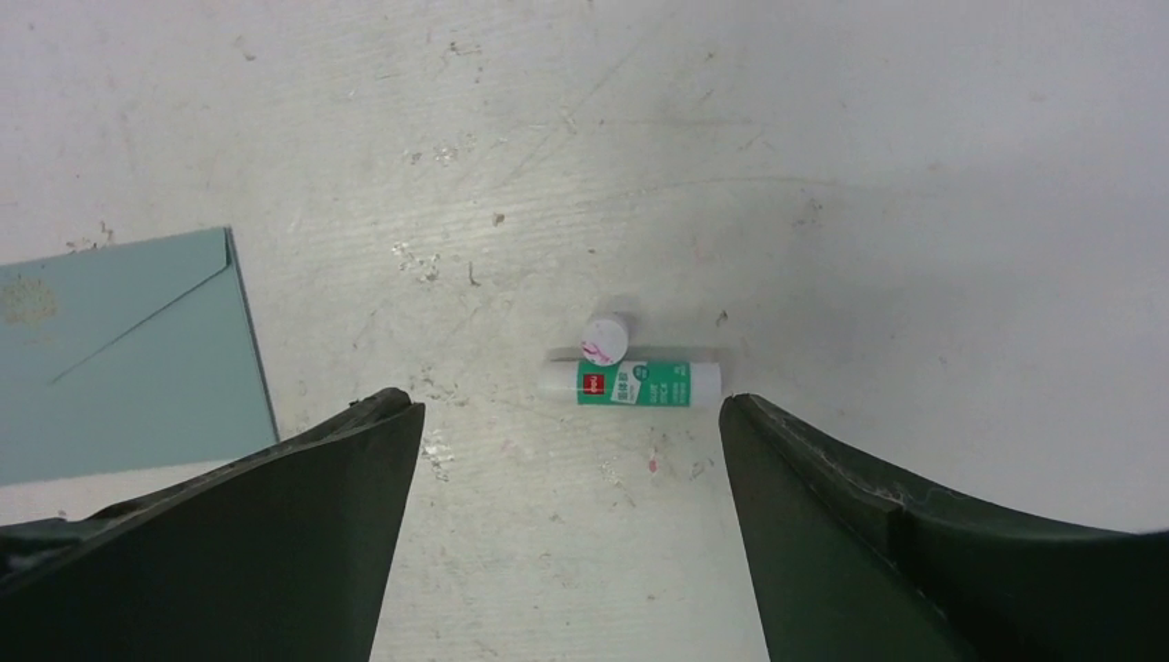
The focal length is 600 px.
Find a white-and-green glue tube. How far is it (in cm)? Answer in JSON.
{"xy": [634, 382], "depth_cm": 25.1}
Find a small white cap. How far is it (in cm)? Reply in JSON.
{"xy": [607, 330], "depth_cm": 24.7}
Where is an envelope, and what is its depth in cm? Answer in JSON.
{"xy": [131, 375], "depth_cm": 29.3}
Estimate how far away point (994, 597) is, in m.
0.053
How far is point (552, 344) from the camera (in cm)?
27.2
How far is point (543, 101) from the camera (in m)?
0.255
